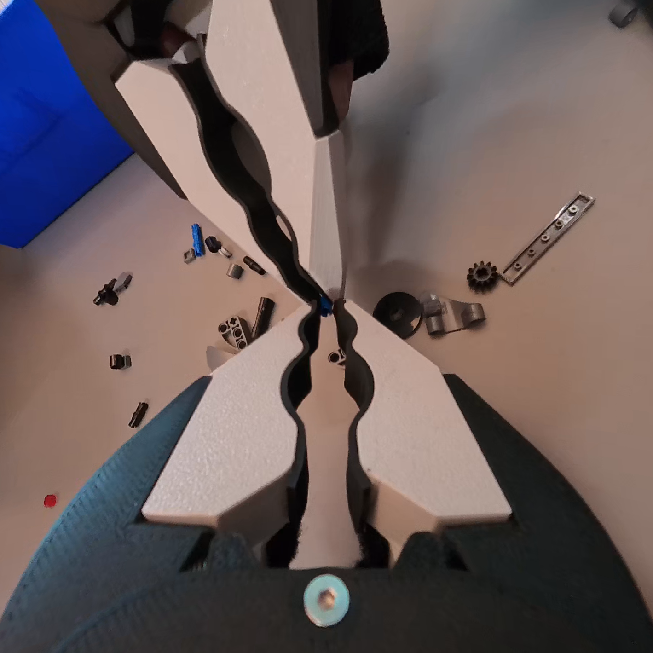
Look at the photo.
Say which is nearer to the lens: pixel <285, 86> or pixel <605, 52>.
pixel <285, 86>
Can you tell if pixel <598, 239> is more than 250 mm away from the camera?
no
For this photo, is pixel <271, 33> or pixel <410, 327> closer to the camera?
pixel <271, 33>
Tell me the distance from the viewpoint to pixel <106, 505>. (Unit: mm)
64
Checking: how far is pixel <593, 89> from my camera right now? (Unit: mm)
174
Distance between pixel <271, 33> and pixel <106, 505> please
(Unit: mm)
116
